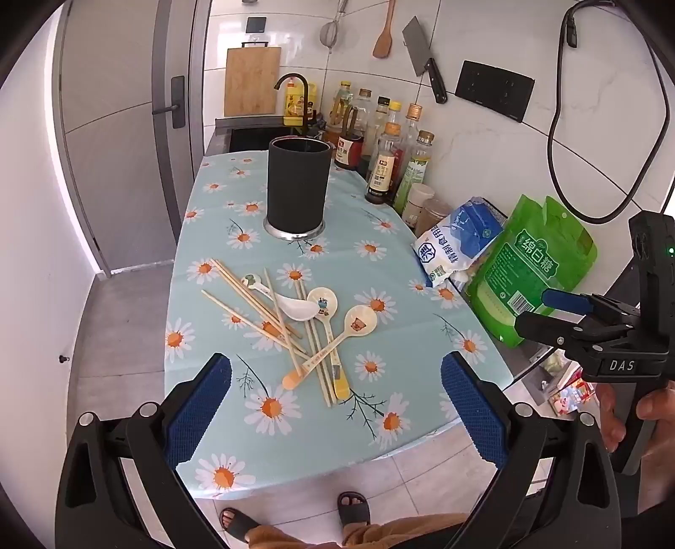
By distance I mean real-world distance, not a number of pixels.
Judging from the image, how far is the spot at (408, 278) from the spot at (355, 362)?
Approx. 0.189 metres.
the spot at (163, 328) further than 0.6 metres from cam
Yes.
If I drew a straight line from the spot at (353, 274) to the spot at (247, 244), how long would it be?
Approx. 0.192 metres.
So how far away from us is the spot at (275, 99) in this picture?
Approx. 1.008 metres.
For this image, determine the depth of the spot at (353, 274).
Approx. 0.421 metres.
